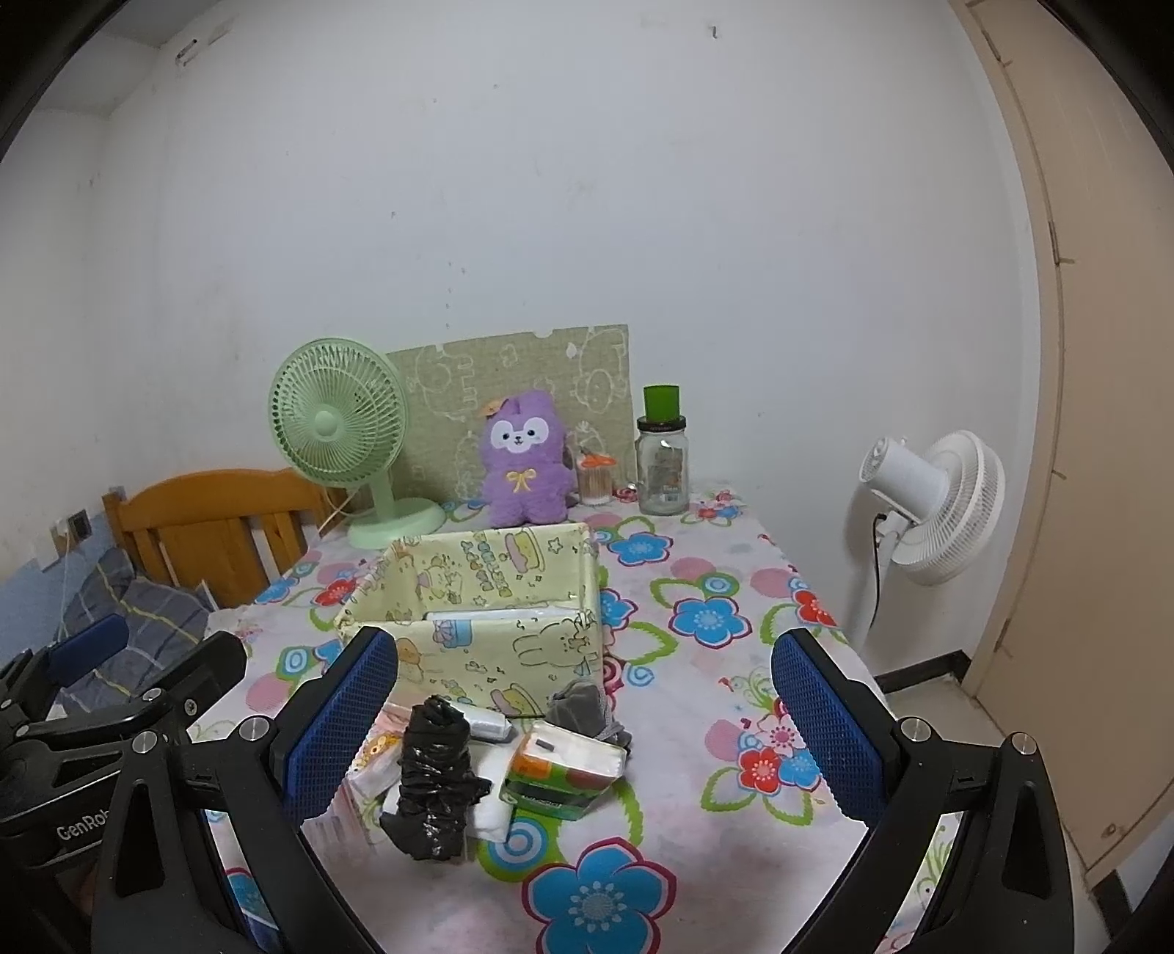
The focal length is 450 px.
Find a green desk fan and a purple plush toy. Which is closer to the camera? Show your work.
Green desk fan: pixel (342, 441), depth ≈ 55.0 cm
Purple plush toy: pixel (523, 459), depth ≈ 67.5 cm
Depths: 55.0 < 67.5
Closer: green desk fan
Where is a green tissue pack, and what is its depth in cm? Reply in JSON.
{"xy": [566, 771], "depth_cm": 20.9}
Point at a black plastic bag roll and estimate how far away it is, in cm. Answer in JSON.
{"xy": [434, 778], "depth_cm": 22.3}
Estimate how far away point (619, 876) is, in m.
0.197
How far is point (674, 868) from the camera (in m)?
0.198
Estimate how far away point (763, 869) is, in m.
0.184
